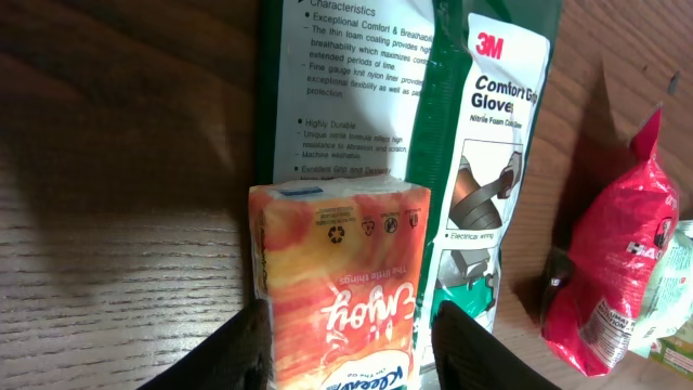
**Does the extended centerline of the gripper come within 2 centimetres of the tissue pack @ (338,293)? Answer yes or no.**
yes

